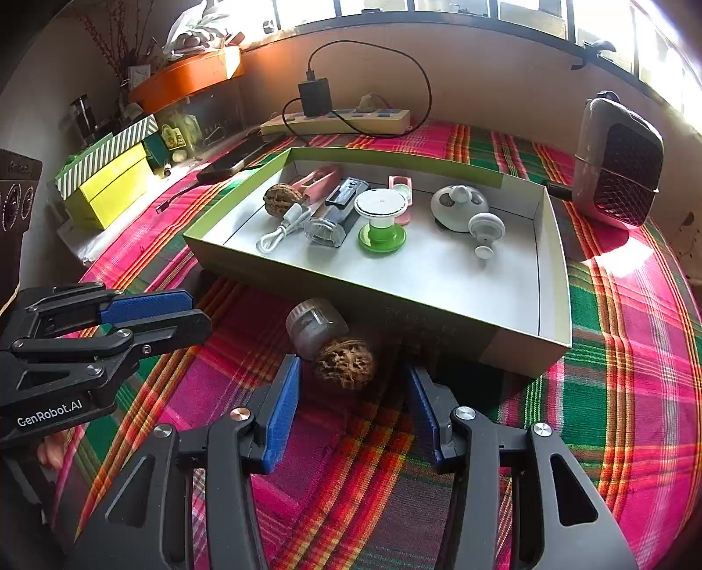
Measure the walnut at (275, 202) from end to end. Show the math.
Physical size ≈ 2.9 cm
Endpoints: (266, 211), (292, 186)
Size in pixels = √((292 − 266)² + (211 − 186)²) = 36 px
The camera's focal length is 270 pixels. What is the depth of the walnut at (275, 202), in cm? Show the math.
Depth = focal length × physical size / size in pixels = 270 × 2.9 / 36 = 21.8 cm
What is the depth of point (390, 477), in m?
0.095
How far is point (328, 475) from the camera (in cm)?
9.9
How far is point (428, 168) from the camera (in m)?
0.200
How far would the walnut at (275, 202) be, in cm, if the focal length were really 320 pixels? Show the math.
Depth = focal length × physical size / size in pixels = 320 × 2.9 / 36 = 25.8 cm
